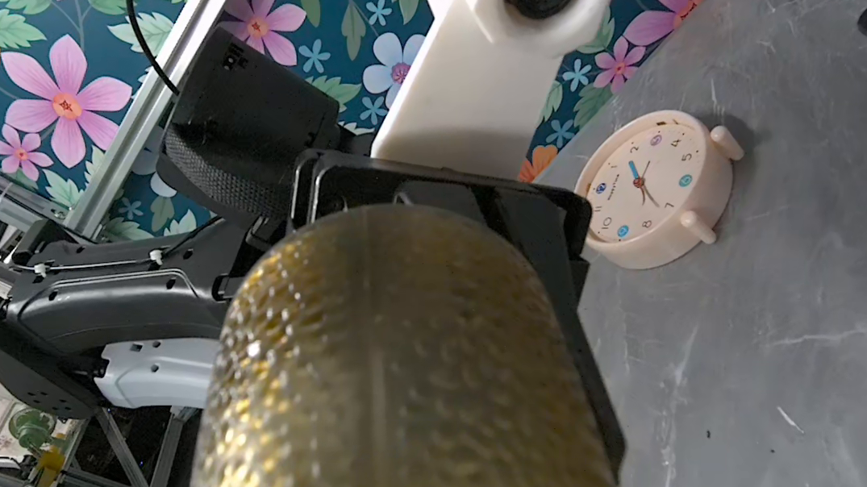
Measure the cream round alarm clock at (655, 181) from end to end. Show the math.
Real size ≈ 13.1 cm
Endpoints: (628, 267), (678, 112)
Size in pixels = √((678 - 628)² + (267 - 112)²) = 163 px
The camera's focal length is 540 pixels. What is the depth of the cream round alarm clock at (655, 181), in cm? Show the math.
Depth = focal length × real size / size in pixels = 540 × 13.1 / 163 = 43.4 cm
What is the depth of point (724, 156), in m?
0.41
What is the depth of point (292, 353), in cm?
7.3
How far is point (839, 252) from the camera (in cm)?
33.5
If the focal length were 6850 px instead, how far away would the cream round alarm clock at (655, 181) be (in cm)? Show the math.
Depth = focal length × real size / size in pixels = 6850 × 13.1 / 163 = 550.5 cm
